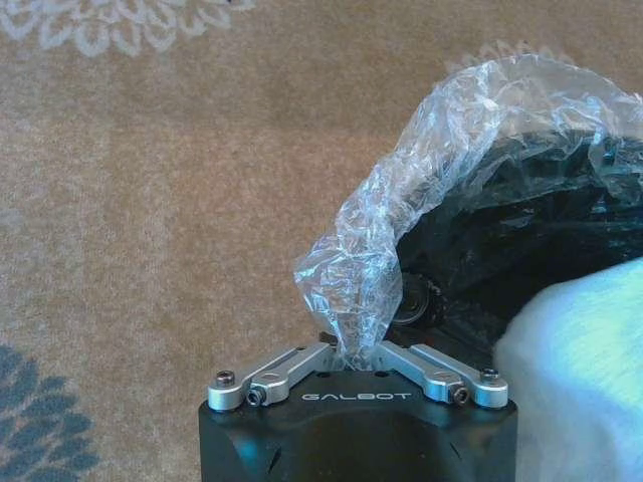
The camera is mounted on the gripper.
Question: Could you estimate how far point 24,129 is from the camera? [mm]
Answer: 445 mm

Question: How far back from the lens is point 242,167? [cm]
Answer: 49.0 cm

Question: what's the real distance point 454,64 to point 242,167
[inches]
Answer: 16.1 in

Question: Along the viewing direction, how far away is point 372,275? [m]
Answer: 0.166 m

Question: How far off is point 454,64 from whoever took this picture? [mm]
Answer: 649 mm

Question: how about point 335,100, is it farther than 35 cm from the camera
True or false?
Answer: True

